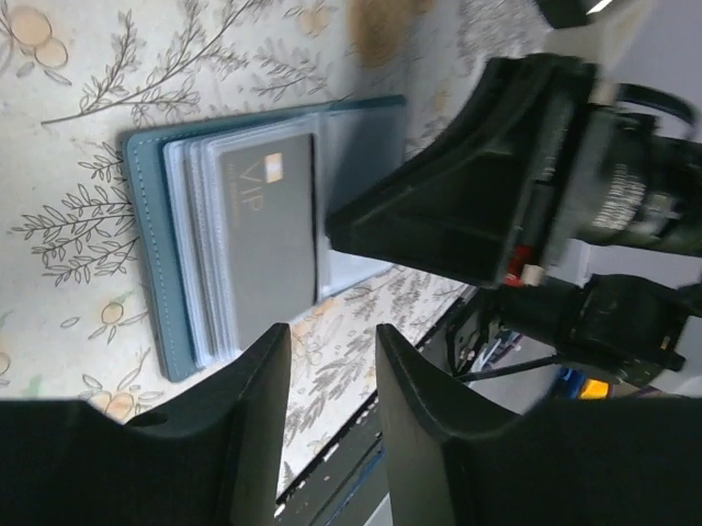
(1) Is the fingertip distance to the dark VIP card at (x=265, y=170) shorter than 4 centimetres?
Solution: nope
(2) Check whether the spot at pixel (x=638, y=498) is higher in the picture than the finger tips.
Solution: nope
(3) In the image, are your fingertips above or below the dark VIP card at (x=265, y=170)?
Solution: below
